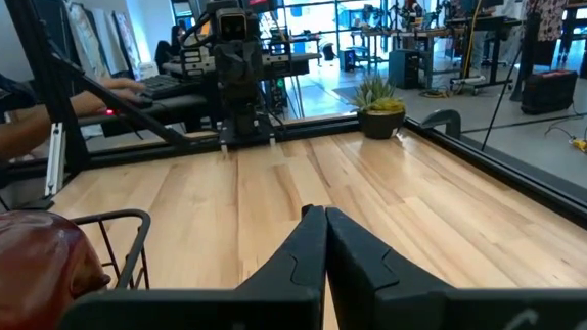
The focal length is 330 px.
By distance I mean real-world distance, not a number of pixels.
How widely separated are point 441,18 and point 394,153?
481.6 centimetres

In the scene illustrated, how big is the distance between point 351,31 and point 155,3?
2.75 meters

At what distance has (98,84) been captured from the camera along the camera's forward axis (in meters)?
0.67

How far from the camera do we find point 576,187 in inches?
82.30

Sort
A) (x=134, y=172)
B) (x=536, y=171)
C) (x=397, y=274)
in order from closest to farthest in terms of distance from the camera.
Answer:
(x=397, y=274) → (x=134, y=172) → (x=536, y=171)

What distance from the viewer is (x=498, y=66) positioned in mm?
4584

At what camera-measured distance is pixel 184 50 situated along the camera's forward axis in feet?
1.95

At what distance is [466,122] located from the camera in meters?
3.54

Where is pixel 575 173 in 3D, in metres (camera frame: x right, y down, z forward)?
(1.958, 0.057, 2.264)

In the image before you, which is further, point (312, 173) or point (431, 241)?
point (312, 173)

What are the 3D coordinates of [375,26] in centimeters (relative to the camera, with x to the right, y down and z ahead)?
(122.7, -206.9, 489.9)

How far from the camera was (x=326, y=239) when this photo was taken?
82 millimetres

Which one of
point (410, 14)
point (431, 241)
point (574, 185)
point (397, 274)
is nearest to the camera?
point (397, 274)

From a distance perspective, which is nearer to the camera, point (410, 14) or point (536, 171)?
point (536, 171)

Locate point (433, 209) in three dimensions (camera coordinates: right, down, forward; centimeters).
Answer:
(18.4, 5.9, 43.5)

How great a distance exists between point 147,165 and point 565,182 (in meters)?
2.58

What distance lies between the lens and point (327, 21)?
4.89m

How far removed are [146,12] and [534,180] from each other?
199.93 inches

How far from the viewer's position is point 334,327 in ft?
0.93

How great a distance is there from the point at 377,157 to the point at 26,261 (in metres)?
0.56

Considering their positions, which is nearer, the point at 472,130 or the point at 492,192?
the point at 492,192

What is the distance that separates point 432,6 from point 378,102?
4.84m

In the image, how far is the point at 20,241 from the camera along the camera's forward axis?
0.14 metres
